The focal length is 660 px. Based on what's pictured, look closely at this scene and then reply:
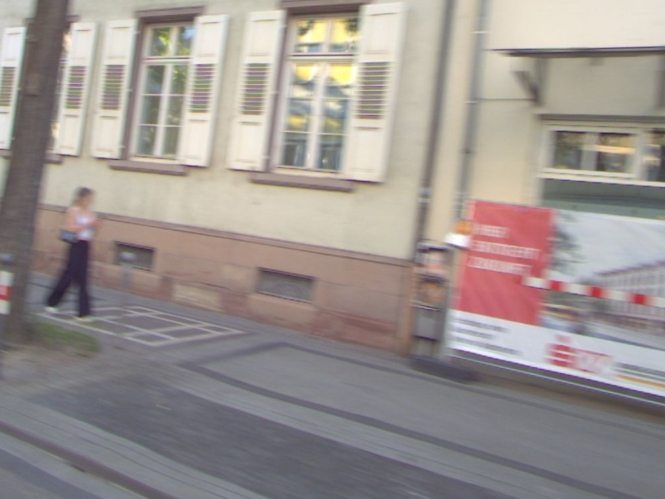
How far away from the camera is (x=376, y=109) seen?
9.01 m

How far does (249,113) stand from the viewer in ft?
32.4

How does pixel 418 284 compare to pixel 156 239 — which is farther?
pixel 156 239

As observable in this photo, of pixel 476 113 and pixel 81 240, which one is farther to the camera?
pixel 476 113

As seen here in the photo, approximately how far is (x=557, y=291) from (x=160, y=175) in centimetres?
622

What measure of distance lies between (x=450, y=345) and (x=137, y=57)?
23.0 ft

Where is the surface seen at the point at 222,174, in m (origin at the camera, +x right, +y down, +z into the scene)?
(-1.73, -1.12, 10.11)

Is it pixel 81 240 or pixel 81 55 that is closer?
pixel 81 240

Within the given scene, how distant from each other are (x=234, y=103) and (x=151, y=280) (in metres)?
3.06

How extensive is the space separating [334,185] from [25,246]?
4426 mm

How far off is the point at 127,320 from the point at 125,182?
3.57m

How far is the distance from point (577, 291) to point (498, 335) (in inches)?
37.7

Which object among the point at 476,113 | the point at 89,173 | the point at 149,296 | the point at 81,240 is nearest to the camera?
the point at 81,240

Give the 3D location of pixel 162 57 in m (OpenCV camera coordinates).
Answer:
(-2.91, -3.15, 10.91)

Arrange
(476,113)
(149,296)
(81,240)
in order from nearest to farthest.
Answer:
(81,240)
(476,113)
(149,296)

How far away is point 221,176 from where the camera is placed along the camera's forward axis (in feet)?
33.2

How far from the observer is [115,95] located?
10967mm

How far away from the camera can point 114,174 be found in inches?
433

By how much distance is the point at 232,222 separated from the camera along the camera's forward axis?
10016 millimetres

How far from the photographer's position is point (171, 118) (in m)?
11.4

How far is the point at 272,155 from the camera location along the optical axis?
9880mm

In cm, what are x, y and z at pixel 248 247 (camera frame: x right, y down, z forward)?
(-126, -3, 976)

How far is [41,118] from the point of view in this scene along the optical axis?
6.08 meters
